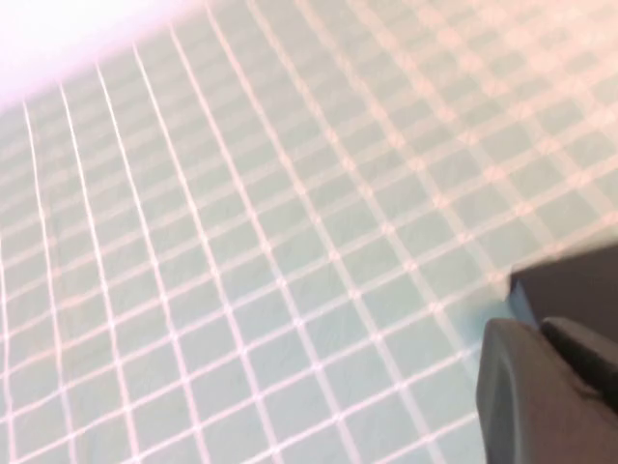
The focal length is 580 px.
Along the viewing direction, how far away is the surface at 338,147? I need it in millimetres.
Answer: around 533 millimetres
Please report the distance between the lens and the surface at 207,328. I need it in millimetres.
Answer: around 472 millimetres
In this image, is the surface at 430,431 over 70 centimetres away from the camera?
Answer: no
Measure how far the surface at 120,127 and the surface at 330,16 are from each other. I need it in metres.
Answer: around 0.259 metres
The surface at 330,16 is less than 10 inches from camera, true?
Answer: no
